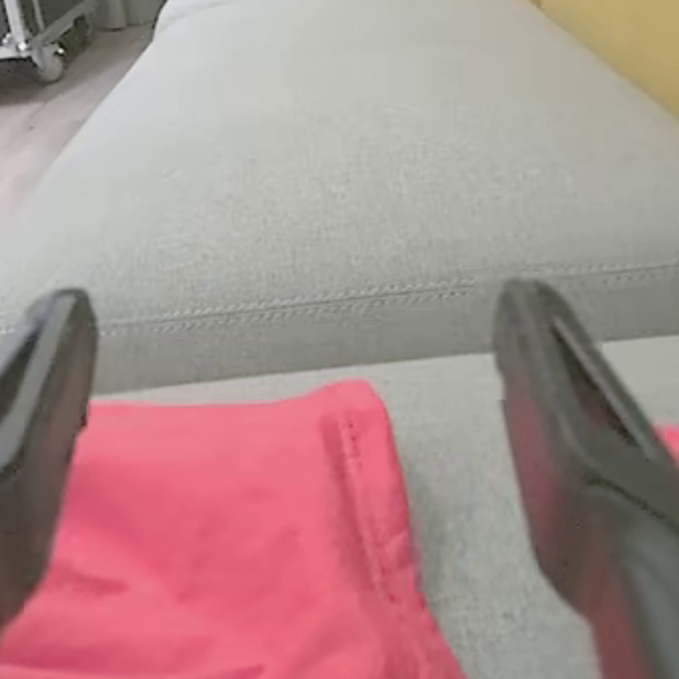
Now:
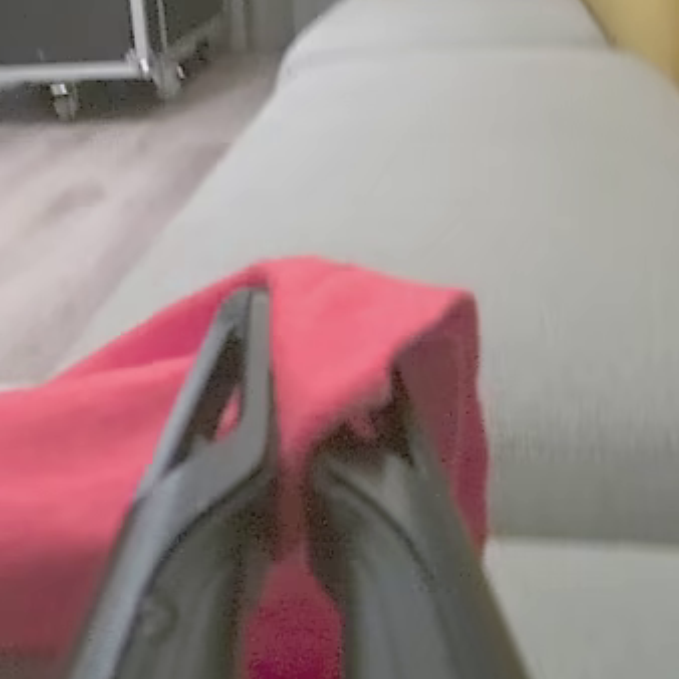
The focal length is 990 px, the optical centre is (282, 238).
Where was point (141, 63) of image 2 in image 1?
[18, 44]
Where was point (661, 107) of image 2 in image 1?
[513, 12]
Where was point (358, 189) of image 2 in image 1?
[229, 107]
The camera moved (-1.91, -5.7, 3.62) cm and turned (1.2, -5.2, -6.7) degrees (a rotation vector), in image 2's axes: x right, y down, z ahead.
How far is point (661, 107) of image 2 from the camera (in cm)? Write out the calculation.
Match in image 1: (513, 12)
Lens distortion: small
Without the rotation = (513, 12) rotated by (-1.2, 5.2, 6.7) degrees = (633, 62)
Shift in y = 62 - 107 = -45 px
Pixels from centre = 62 - 238 = -176 px
Depth = (focal length * move down - pixels from centre * move ahead) / shift = (990 * (-5.7) - (-176) * 3.62) / (-45) = (-5643 - (-637.12)) / (-45) = -5005.88 / (-45) = 111.2 cm
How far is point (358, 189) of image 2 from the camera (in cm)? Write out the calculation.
Match in image 1: (229, 107)
Lens distortion: small
Without the rotation = (229, 107) rotated by (-1.2, 5.2, 6.7) degrees = (333, 128)
Shift in y = 128 - 189 = -61 px
Pixels from centre = 128 - 238 = -110 px
Depth = (focal length * move down - pixels from centre * move ahead) / shift = (990 * (-5.7) - (-110) * 3.62) / (-61) = (-5643 - (-398.2)) / (-61) = -5244.8 / (-61) = 86.0 cm
